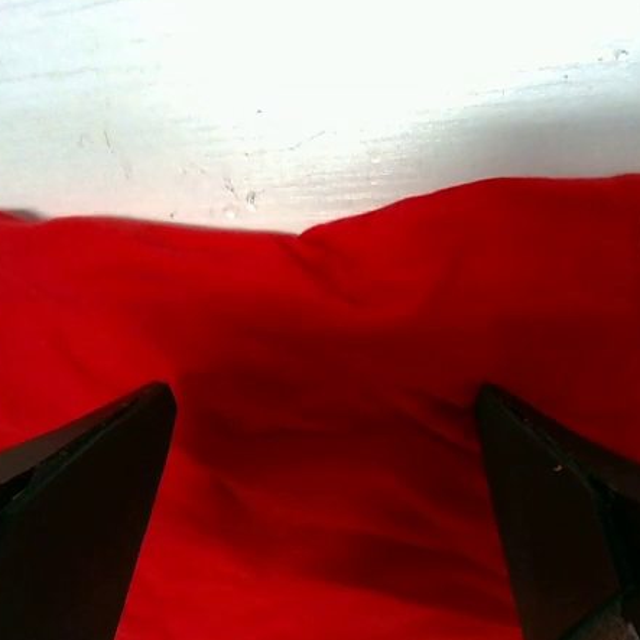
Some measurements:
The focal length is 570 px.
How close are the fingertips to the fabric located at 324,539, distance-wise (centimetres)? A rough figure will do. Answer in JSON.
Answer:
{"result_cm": 5}
